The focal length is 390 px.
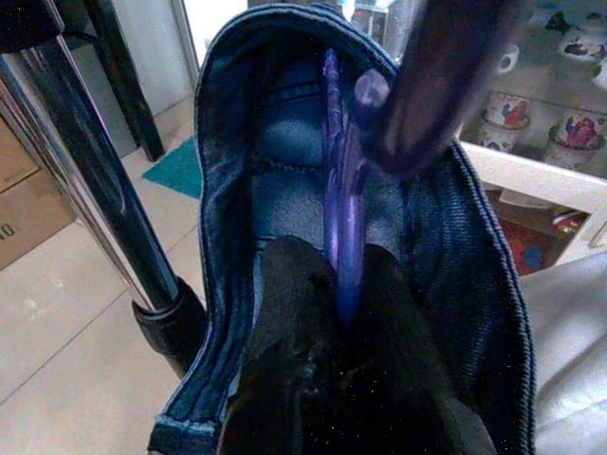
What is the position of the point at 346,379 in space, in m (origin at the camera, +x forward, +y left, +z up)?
(0.063, -0.008, -0.026)

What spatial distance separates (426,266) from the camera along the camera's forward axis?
0.112 m

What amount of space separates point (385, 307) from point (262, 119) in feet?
0.332

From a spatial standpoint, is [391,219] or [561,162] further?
[561,162]

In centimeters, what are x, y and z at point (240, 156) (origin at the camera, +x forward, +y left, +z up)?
(15.3, 2.4, 2.6)

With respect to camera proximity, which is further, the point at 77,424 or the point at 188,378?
the point at 77,424

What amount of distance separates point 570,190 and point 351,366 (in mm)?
648

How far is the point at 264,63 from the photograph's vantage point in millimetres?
130

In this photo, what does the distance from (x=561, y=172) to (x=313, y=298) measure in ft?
2.093

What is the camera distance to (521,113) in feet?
1.998

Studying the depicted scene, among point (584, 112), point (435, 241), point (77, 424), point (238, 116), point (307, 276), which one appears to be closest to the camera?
point (307, 276)

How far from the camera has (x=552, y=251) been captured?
736 millimetres

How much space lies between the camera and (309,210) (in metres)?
0.151

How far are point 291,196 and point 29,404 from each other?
3.306 ft

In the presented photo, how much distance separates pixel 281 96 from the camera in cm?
14.2

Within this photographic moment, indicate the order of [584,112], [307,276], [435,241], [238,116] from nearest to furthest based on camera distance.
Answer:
[307,276] < [435,241] < [238,116] < [584,112]

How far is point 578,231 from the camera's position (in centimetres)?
62.2

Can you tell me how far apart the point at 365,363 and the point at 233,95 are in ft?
0.343

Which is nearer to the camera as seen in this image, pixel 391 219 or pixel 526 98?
pixel 391 219

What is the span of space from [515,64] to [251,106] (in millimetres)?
594

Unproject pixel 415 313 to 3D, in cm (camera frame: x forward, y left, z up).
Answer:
(6.8, -2.1, -1.6)

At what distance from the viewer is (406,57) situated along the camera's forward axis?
61 millimetres

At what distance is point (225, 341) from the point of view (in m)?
0.159
